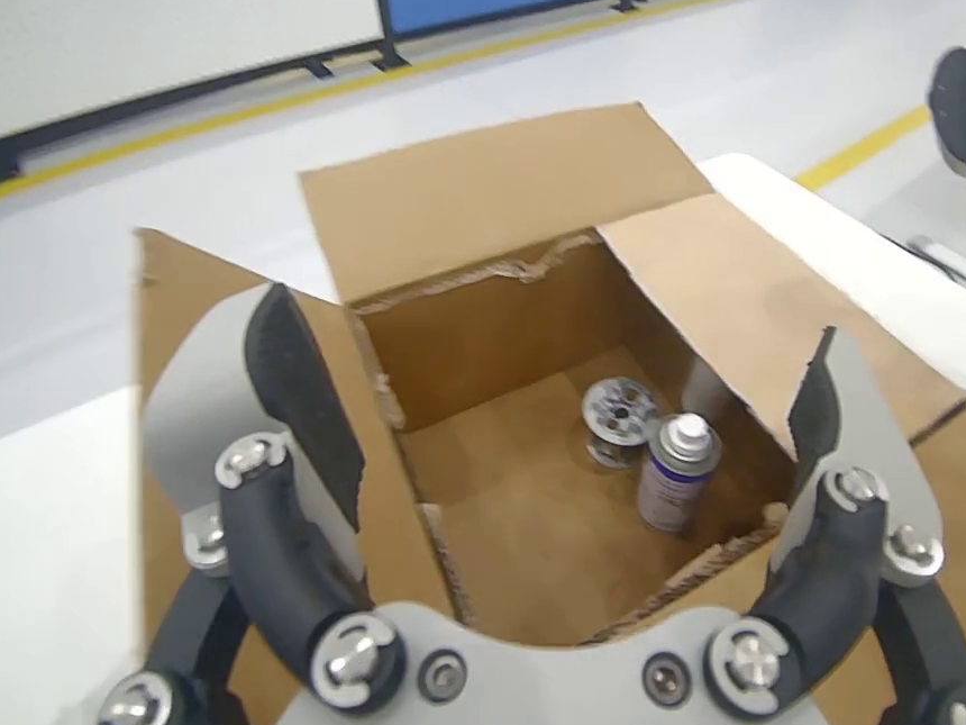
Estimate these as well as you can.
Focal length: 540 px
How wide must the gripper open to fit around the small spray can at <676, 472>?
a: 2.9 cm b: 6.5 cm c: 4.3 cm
c: 4.3 cm
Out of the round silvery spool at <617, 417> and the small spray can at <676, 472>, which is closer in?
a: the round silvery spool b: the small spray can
b: the small spray can
